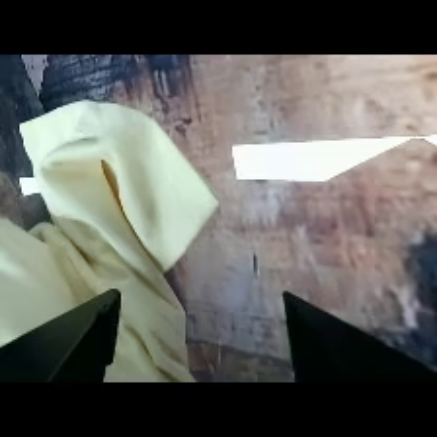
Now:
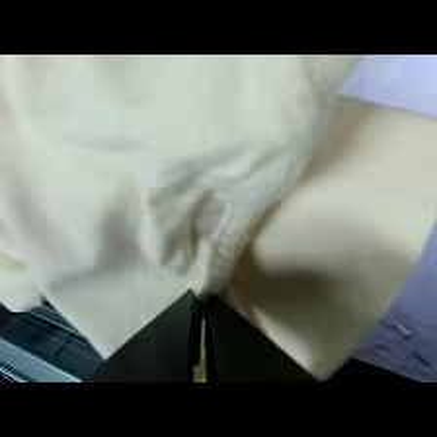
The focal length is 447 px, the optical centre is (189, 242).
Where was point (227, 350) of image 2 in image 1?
on the gripper
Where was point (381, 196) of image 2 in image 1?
out of view
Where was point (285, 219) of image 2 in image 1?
out of view
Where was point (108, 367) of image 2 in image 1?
on the gripper
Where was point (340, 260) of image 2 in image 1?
out of view
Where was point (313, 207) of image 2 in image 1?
out of view
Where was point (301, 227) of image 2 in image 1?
out of view
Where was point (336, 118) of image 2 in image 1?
out of view
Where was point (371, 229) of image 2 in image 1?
out of view
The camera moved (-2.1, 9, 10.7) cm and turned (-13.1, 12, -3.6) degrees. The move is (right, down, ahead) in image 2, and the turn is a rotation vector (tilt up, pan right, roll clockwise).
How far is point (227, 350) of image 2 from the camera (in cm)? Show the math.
In image 1: it moves with the camera, so can't triangulate
Depth by eye ≈ 11.5 cm
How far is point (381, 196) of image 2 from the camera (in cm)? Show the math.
In image 1: out of view, so can't triangulate
Depth by eye ≈ 12.9 cm
